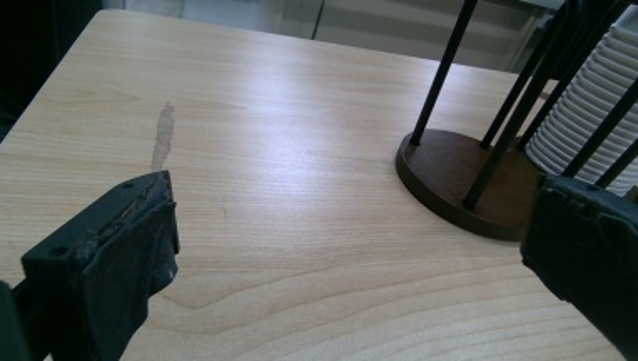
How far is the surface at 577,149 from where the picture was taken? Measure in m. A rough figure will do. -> 0.25 m
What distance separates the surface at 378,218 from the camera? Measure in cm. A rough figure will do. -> 20 cm
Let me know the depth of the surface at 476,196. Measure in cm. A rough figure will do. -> 21 cm
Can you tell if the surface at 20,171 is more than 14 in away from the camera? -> Nope
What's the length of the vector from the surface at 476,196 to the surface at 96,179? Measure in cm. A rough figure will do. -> 20 cm
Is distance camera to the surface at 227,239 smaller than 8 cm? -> Nope
